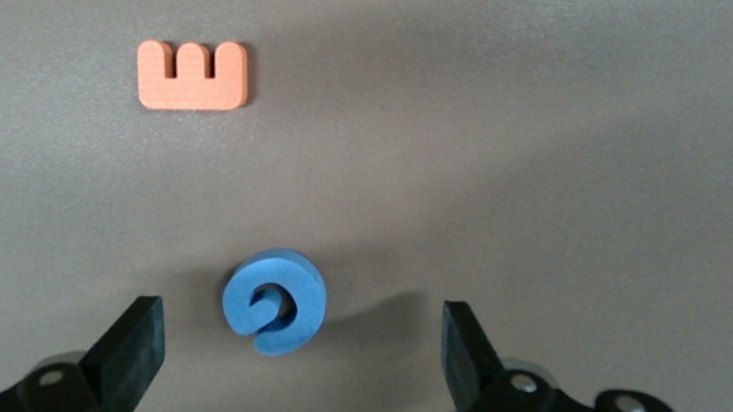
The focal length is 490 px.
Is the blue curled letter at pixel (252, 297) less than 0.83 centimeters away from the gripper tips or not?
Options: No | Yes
No
